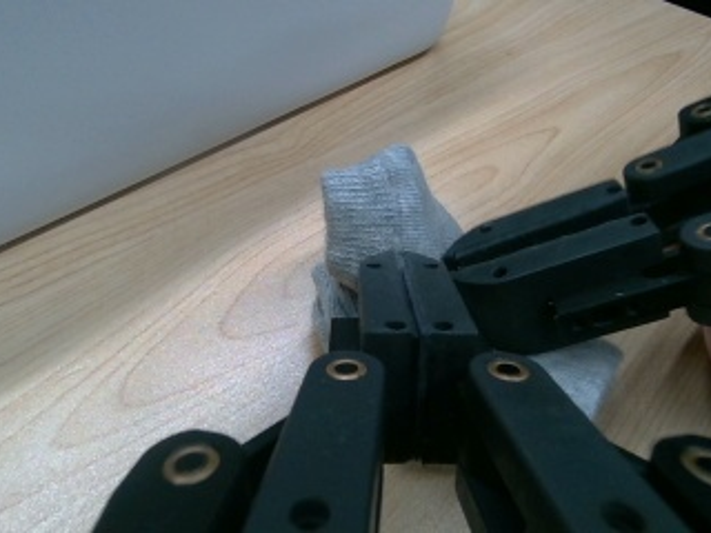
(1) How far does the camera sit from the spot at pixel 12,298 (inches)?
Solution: 5.1 inches
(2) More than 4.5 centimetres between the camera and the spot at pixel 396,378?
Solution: yep
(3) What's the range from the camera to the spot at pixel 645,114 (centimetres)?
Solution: 23.8 centimetres
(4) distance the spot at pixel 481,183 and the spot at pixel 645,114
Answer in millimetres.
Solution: 116 millimetres
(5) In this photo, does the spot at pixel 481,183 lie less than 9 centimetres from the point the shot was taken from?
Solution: nope
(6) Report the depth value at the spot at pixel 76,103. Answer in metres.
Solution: 0.129 metres
